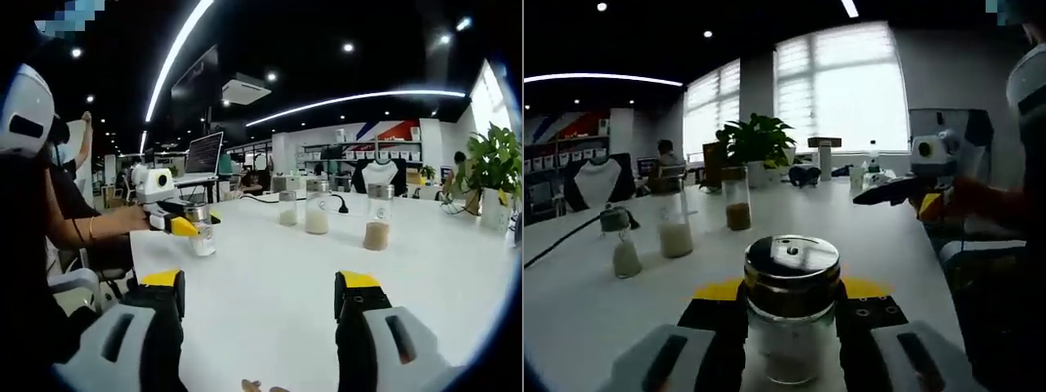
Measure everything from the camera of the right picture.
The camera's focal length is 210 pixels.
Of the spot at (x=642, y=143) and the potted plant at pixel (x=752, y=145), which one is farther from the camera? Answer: The spot at (x=642, y=143)
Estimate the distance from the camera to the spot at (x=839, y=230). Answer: 36.5 centimetres
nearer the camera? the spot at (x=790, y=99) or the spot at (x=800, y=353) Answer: The spot at (x=800, y=353)
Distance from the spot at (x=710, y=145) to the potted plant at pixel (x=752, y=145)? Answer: 30.1 centimetres
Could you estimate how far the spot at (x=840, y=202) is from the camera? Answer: 59.3 centimetres
